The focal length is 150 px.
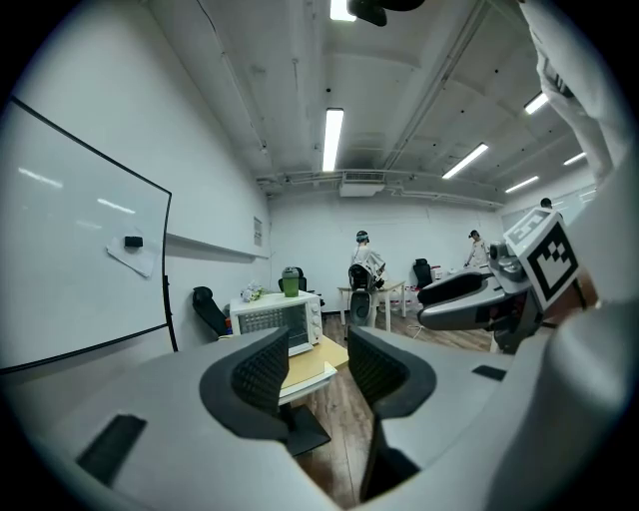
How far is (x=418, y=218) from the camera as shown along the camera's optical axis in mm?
3682

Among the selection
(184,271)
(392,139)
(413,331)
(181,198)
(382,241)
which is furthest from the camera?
(382,241)

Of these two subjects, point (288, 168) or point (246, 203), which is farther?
point (288, 168)

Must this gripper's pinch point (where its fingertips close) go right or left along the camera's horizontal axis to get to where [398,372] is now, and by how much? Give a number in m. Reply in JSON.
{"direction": "right", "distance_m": 0.032}

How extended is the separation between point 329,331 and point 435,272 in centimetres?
300.4

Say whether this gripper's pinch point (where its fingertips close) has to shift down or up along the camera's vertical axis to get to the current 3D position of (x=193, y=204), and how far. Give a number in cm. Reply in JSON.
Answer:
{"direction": "up", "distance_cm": 53.9}

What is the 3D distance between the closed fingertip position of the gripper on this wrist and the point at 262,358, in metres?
0.054

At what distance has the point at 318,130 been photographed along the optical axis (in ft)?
6.544

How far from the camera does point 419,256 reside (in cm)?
356.1

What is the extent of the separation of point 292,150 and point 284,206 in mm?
1500

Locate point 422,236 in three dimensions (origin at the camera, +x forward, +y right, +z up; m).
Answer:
(3.628, 2.886, 0.499)

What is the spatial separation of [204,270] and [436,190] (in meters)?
5.515

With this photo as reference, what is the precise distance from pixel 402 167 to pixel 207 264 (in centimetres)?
463.2

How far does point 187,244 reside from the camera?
1245 millimetres

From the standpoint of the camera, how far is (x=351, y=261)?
7.406 feet

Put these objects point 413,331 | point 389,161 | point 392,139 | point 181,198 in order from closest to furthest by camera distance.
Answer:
point 181,198 < point 413,331 < point 392,139 < point 389,161

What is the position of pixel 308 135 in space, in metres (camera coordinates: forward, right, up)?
(2.103, -0.155, 1.964)

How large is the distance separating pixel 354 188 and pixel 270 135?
204.9 cm

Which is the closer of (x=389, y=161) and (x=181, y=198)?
(x=181, y=198)

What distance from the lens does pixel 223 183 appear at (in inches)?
66.20

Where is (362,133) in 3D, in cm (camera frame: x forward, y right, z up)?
(222.2, 81.8, 218.1)

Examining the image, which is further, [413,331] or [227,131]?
[413,331]

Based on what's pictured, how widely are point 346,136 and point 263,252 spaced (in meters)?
2.829

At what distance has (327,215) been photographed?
367.7cm

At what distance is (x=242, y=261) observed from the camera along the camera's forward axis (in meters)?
2.437

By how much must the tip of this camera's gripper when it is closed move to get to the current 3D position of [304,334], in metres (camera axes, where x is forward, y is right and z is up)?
(0.593, -0.075, -0.353)

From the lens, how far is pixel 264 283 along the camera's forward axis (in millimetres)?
3206
